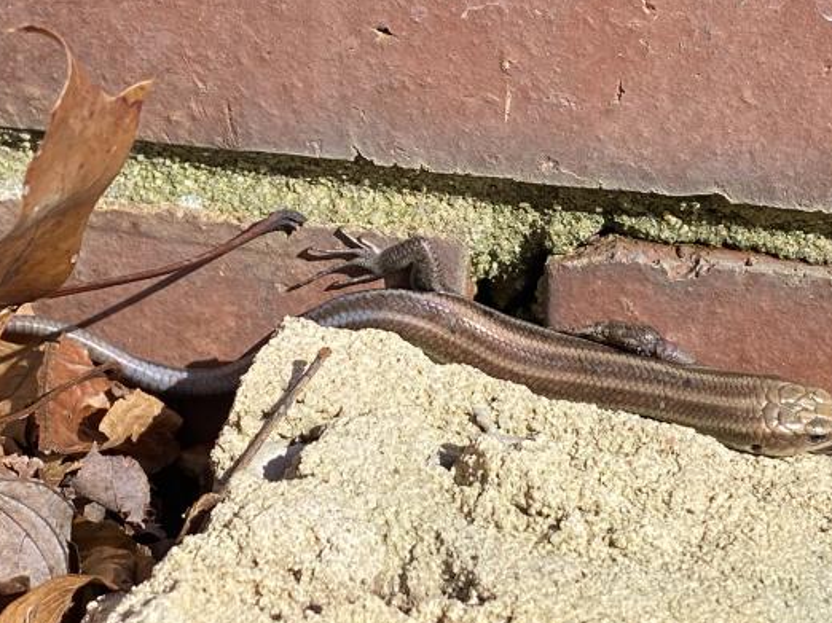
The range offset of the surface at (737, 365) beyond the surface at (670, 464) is 4 centimetres.
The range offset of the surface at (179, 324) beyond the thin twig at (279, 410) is 4 centimetres.
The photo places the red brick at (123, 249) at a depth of 30 centimetres.
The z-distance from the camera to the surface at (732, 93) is 28 centimetres.
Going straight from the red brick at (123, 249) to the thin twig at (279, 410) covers 5 centimetres.
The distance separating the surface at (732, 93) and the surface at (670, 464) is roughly 6 centimetres.
